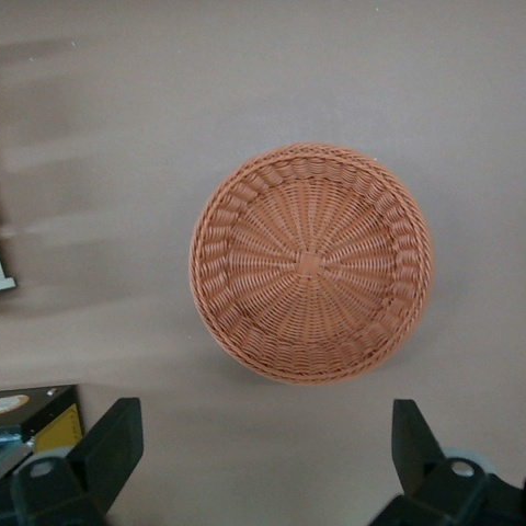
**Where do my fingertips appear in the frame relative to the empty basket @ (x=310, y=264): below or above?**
below

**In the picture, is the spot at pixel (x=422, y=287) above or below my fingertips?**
above

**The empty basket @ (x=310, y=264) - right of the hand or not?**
yes

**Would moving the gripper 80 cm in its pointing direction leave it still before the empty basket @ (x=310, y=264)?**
no

